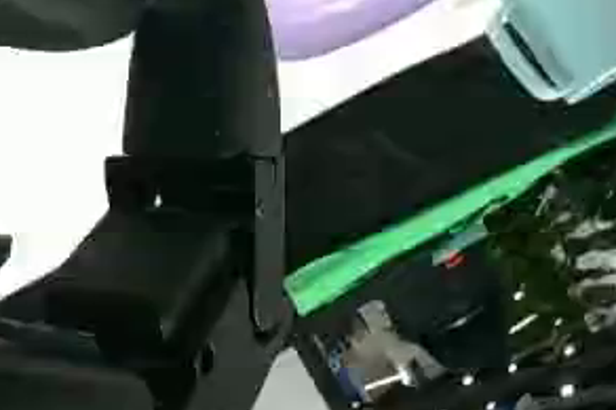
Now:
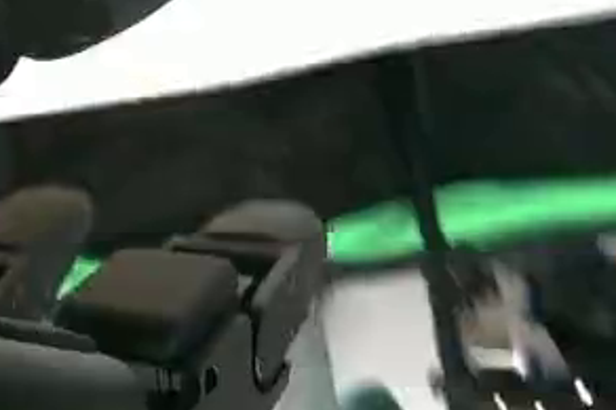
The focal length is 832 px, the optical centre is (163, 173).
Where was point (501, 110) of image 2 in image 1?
[306, 185]
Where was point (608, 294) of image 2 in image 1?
[452, 292]
